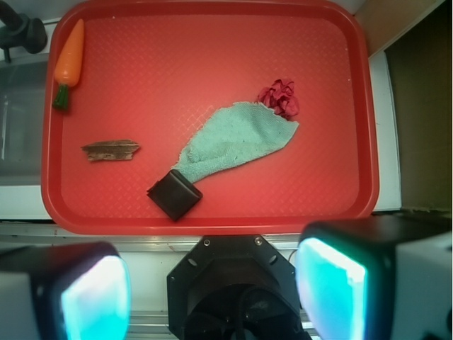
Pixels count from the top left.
Is the wood chip small enough across to fit a 2 inches opening?
[a] Yes
[b] No
Answer:
a
